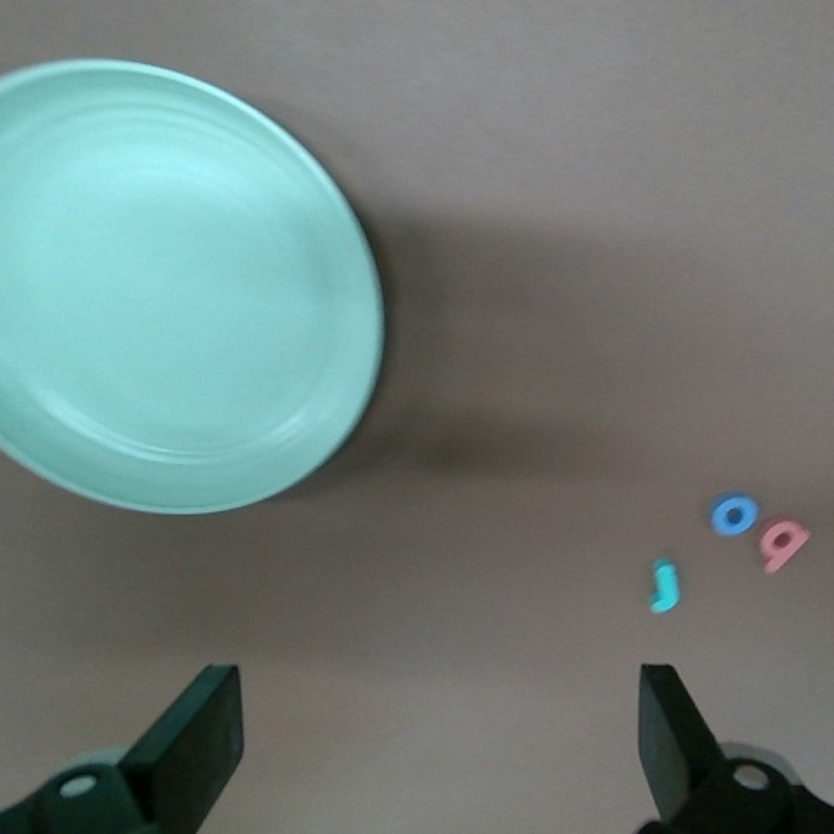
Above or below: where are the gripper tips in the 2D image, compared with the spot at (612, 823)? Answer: Above.
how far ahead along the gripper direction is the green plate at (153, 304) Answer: 15.6 centimetres.
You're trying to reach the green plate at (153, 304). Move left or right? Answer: Left.
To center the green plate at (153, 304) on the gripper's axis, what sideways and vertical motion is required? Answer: 14.4 centimetres to the left, 10.5 centimetres up.
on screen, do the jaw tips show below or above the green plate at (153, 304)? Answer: Below.
